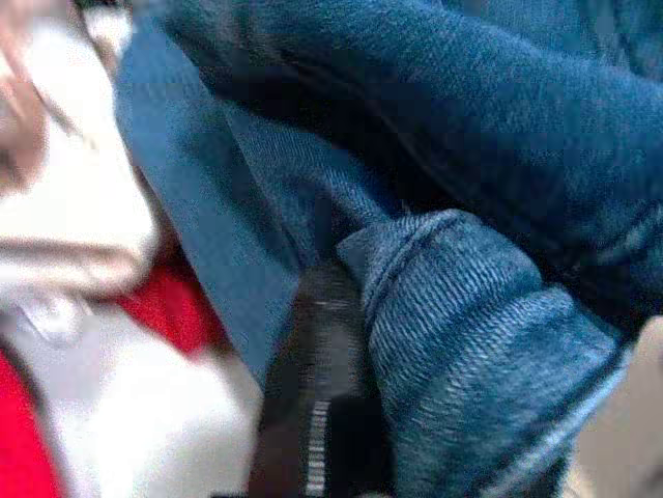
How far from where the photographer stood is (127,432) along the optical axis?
0.535ft

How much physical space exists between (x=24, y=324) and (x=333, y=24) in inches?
7.74

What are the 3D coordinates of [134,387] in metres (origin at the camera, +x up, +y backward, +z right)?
(-0.059, -0.177, -0.084)

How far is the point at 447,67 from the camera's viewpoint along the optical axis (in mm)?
62

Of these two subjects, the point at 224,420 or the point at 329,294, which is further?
the point at 224,420

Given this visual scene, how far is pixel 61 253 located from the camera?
169 mm

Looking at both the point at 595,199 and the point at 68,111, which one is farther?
the point at 68,111

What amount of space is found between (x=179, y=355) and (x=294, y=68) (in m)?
0.148

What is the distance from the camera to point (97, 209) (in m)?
0.174

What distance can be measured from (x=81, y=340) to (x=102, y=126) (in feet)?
0.321

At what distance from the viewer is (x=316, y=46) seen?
71mm

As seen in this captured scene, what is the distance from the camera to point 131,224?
0.572ft

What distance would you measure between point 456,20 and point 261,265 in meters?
0.078

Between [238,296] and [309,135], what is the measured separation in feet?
0.179

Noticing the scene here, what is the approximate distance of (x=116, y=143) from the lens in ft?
0.594

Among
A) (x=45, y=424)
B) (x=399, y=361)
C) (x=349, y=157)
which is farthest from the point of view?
(x=45, y=424)

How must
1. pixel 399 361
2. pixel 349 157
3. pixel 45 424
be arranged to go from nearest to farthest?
1. pixel 399 361
2. pixel 349 157
3. pixel 45 424

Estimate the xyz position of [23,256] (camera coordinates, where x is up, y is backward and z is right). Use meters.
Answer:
(-0.003, -0.165, -0.122)

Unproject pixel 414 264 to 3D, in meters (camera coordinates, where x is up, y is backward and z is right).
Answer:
(-0.002, -0.061, 0.012)

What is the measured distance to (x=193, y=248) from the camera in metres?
0.141

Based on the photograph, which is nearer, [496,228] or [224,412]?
[496,228]

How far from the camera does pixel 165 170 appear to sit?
0.507 feet

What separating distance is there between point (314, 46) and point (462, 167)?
0.032 meters
